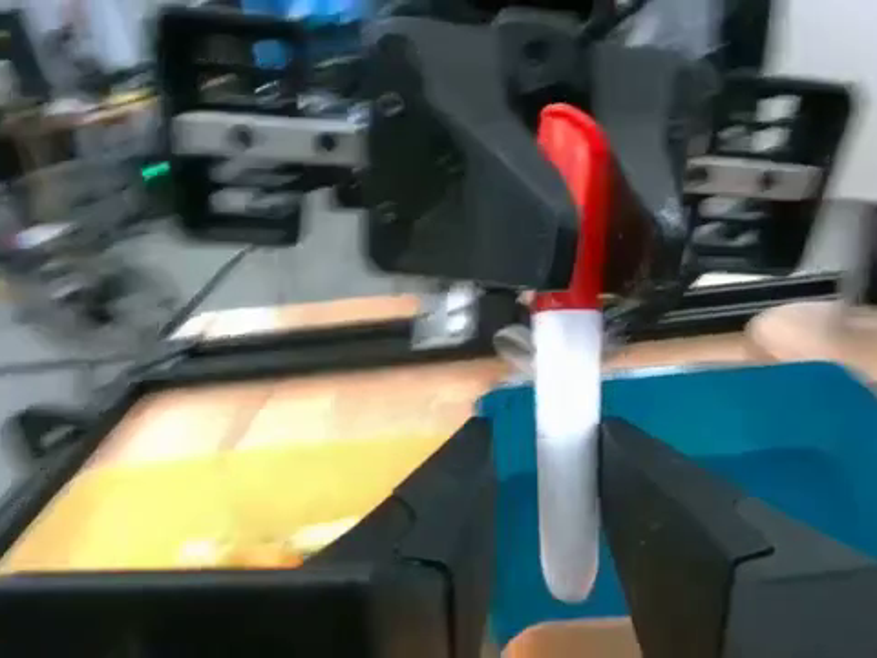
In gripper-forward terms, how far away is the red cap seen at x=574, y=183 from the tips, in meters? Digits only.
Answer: 0.005
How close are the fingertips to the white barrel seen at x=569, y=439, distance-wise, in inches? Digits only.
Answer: 0.4
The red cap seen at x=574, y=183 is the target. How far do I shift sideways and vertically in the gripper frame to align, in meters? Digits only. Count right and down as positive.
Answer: [0.005, -0.045]
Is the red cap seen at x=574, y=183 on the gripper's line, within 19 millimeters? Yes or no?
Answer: No.
